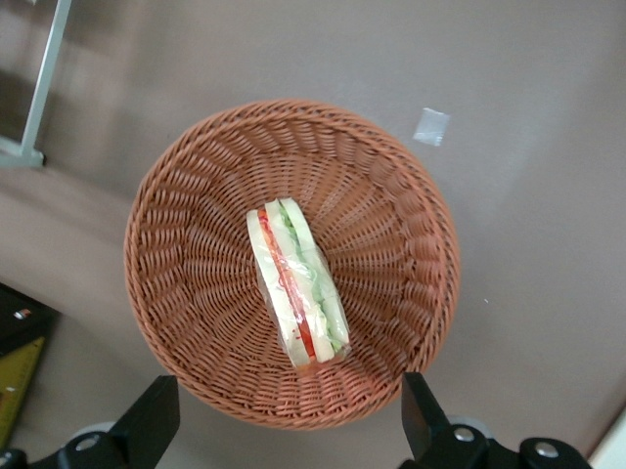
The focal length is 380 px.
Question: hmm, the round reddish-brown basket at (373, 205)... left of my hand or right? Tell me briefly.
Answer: Should be right.

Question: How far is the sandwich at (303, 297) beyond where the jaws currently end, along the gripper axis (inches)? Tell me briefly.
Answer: 4.6 inches.

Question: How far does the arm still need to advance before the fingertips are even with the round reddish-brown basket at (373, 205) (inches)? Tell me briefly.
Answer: The round reddish-brown basket at (373, 205) is 8.0 inches ahead.

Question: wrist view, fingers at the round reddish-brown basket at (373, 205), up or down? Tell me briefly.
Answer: Up, in the image.

